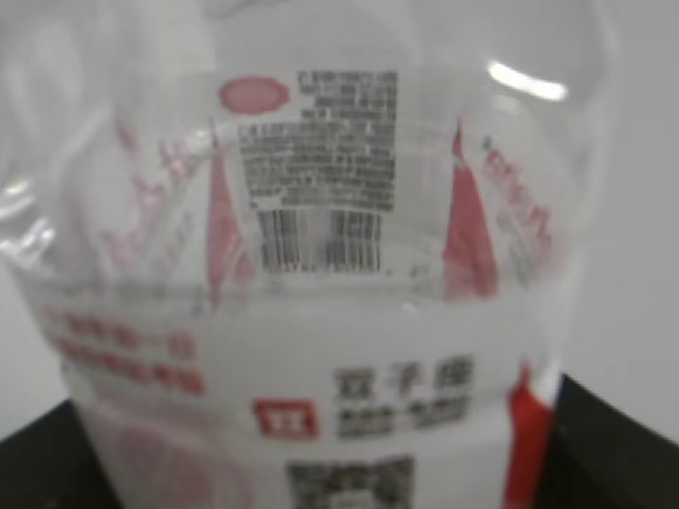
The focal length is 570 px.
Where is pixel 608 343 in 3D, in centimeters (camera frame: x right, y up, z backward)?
(12.9, -4.3, -28.2)

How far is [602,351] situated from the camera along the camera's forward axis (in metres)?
0.282

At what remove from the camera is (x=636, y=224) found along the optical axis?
0.290 meters

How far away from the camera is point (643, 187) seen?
0.961 feet

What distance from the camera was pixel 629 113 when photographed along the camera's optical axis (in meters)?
0.301

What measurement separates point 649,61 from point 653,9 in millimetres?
31

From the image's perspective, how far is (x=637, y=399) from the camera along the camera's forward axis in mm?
275

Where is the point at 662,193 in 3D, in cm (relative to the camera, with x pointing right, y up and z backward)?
(16.1, 3.1, -29.1)

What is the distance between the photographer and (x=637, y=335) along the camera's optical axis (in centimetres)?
28.0

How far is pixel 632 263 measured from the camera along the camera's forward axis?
0.287 metres

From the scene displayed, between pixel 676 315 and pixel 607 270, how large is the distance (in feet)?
0.117

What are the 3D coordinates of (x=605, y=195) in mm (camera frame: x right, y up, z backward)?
(136, 30, -295)

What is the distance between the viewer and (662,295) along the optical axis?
0.281m

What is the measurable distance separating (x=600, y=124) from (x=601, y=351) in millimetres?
117

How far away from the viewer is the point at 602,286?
0.945 ft
